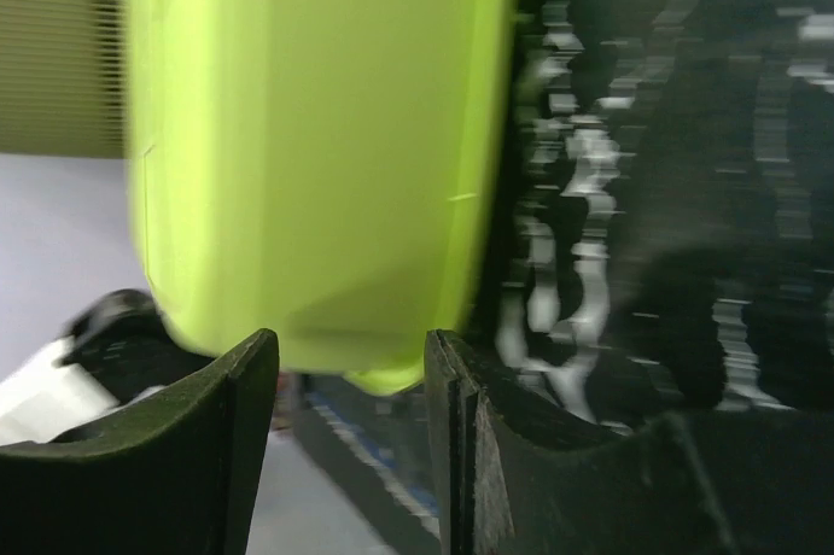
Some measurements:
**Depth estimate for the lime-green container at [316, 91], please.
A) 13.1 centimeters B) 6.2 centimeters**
A) 13.1 centimeters

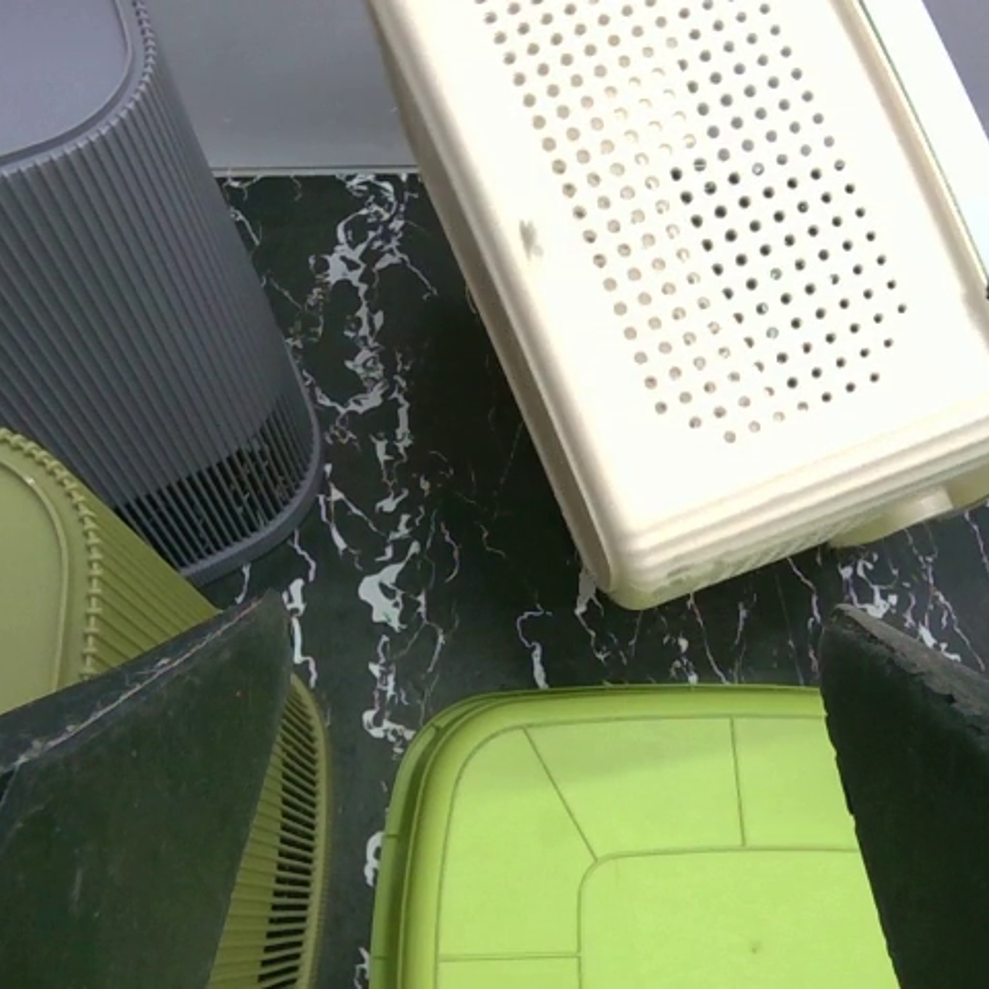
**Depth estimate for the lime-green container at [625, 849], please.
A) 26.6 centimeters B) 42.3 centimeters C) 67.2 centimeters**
B) 42.3 centimeters

